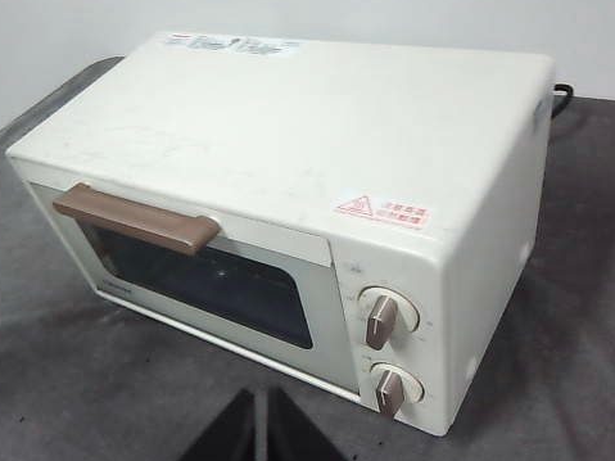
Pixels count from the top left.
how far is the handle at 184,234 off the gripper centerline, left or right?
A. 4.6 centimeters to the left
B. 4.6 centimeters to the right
A
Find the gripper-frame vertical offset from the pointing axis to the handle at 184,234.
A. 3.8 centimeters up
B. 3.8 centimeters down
B
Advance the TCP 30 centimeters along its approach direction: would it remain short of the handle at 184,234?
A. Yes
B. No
B
